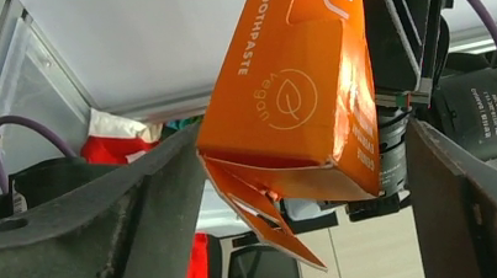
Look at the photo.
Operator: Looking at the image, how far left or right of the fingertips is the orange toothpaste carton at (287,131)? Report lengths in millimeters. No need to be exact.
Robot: 3 millimetres to the left
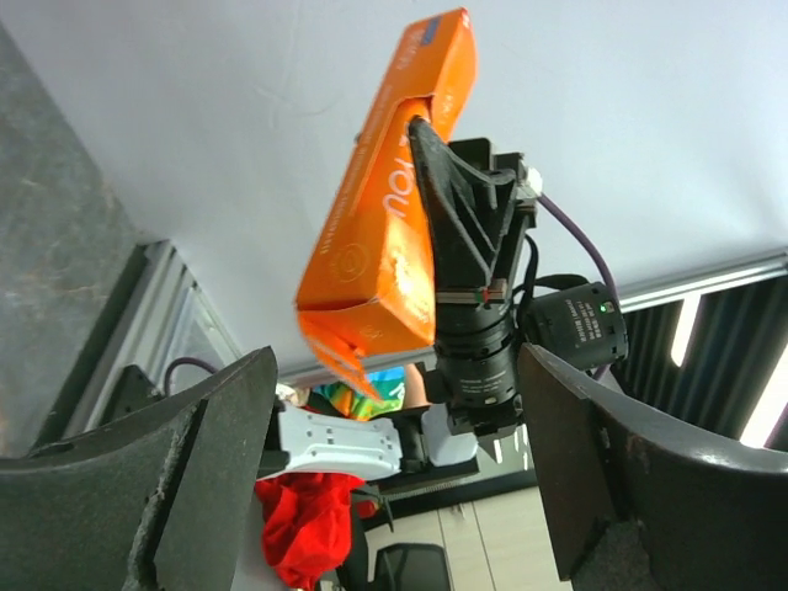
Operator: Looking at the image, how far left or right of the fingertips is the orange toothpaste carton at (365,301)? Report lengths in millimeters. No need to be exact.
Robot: 9 millimetres to the left
